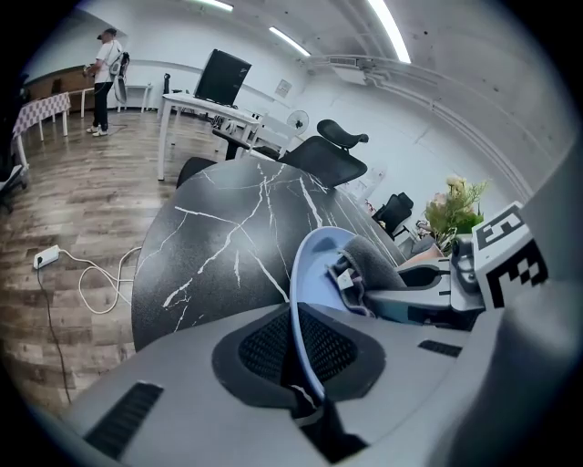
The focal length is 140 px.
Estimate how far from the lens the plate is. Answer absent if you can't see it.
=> 6.1 inches
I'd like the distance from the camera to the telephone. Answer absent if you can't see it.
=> absent
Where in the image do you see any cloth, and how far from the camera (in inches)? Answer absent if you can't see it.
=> (379, 260), 5.5 inches
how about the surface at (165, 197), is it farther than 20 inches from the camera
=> yes
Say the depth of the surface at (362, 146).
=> 99.2 inches
